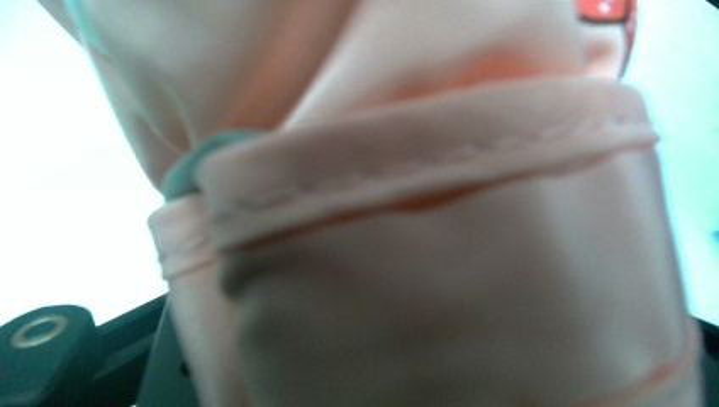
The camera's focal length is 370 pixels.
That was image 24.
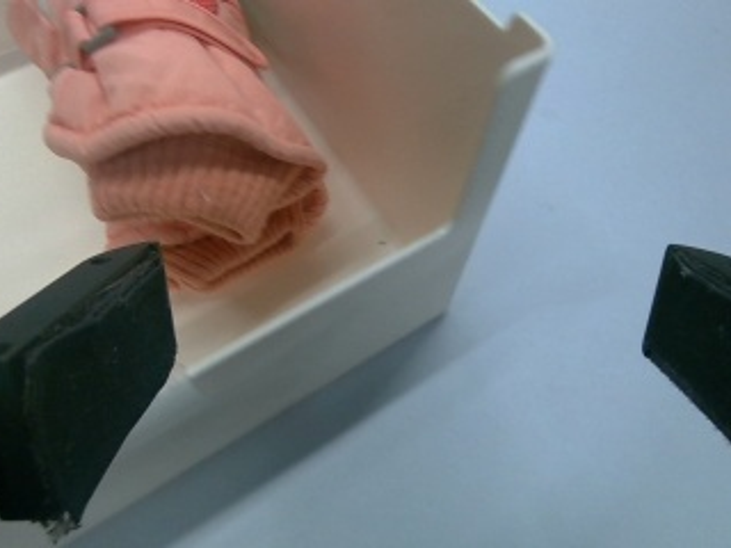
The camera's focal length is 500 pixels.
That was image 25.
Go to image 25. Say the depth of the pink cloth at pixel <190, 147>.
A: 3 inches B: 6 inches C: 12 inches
B: 6 inches
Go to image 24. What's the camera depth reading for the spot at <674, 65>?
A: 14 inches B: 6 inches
A: 14 inches
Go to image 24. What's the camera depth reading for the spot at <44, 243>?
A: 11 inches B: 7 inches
A: 11 inches
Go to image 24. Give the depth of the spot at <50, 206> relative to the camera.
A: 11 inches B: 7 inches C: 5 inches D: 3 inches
A: 11 inches
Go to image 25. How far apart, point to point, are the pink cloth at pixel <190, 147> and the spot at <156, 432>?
4 inches
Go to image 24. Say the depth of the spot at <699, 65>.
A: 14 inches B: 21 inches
A: 14 inches
